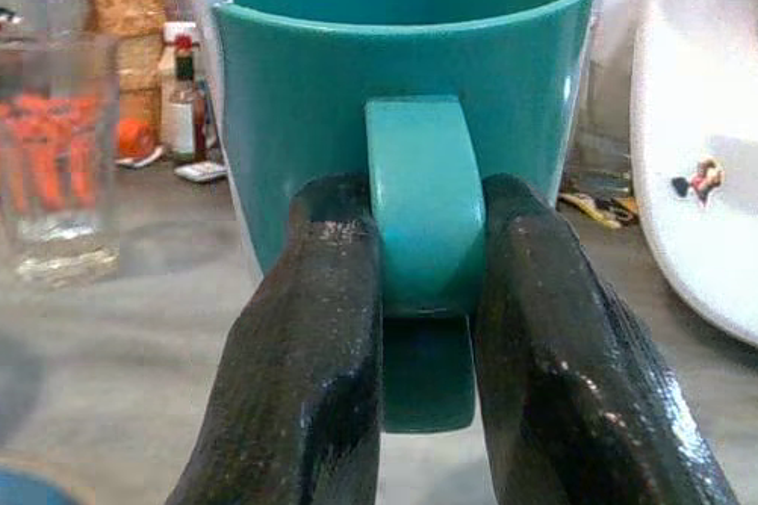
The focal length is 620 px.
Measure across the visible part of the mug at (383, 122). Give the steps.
Real span ≈ 6.6 cm
Endpoints: (220, 122), (569, 122)
Span in the image = 569 - 220 = 349 px
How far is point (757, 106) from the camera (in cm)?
35.3
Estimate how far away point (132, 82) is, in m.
0.63
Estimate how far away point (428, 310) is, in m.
0.08
